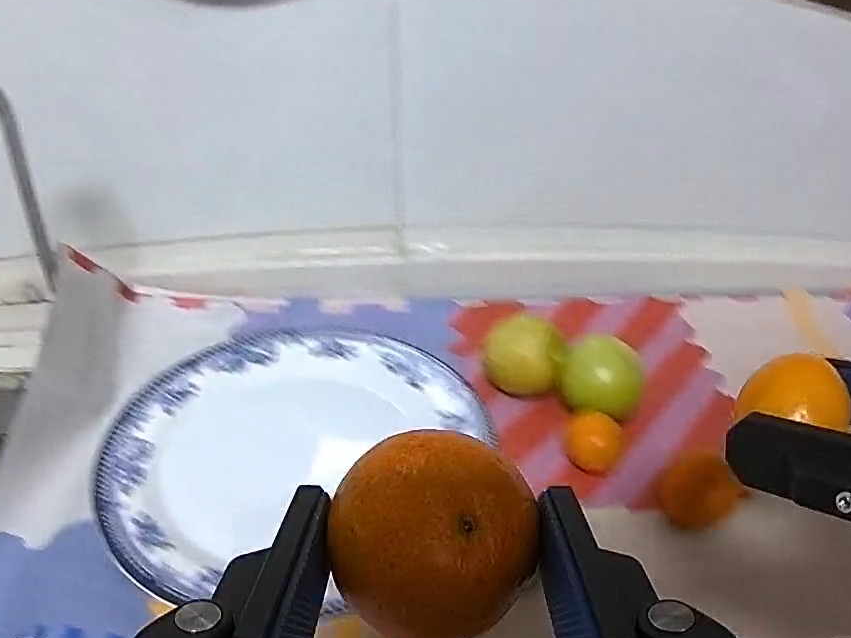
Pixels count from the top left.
The pale fruit located at [526, 349]: how wide? Round it. Tell me briefly. Something like 2 inches.
Estimate how far the curved chrome tap located at [15, 151] lies from the blue-rimmed white plate located at [203, 462] in the physical scene. Round it. Tell me briefly. Approximately 8 inches.
